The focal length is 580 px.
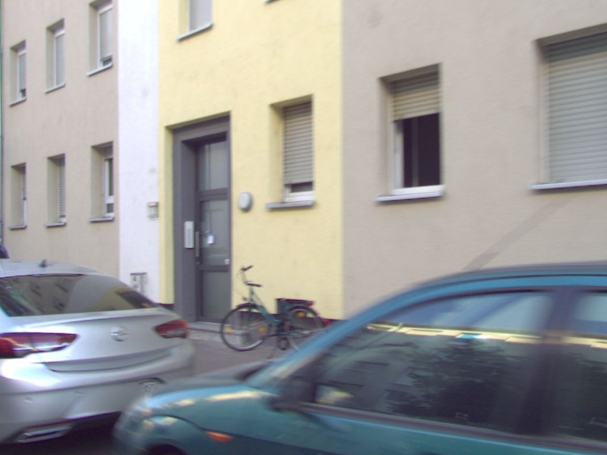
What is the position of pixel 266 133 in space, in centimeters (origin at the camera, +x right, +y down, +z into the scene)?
(-50, -125, 795)

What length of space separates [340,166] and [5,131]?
9991mm

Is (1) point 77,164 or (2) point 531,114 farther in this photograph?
(1) point 77,164

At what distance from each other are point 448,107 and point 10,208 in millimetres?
10937

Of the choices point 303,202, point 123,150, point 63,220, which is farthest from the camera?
point 63,220

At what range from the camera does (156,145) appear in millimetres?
9624

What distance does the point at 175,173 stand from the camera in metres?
9.48

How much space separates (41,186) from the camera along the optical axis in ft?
40.5

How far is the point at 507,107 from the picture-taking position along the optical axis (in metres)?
5.79

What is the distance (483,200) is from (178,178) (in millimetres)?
5278

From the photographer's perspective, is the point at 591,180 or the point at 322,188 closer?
the point at 591,180

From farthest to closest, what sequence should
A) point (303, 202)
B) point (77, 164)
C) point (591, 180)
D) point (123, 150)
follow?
1. point (77, 164)
2. point (123, 150)
3. point (303, 202)
4. point (591, 180)

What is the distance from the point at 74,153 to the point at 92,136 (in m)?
0.74

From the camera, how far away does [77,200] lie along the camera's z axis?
11308 millimetres

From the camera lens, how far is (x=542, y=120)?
569 centimetres

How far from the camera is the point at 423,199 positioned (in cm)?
638

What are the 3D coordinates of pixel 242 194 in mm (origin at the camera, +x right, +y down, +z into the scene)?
(-883, -455, 8234)

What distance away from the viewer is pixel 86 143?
11.1 meters

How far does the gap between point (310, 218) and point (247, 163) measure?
140 centimetres

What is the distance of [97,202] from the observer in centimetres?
1108

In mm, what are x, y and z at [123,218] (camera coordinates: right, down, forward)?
(-3208, -162, 10228)

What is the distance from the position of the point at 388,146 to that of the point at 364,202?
28.0 inches

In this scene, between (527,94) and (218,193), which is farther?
(218,193)
